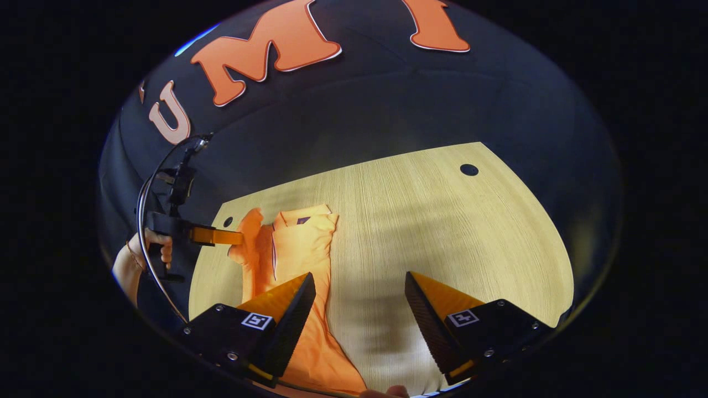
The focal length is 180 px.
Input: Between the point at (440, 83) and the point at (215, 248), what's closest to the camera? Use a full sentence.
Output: Comparing the point at (440, 83) with the point at (215, 248), the nearer to the camera is the point at (440, 83).
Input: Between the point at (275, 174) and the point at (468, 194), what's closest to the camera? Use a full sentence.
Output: Comparing the point at (275, 174) with the point at (468, 194), the nearer to the camera is the point at (468, 194).
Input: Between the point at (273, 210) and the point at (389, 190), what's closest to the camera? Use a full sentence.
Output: Comparing the point at (273, 210) with the point at (389, 190), the nearer to the camera is the point at (389, 190).
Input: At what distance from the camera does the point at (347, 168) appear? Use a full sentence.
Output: By my estimate, the point at (347, 168) is 569 millimetres from the camera.
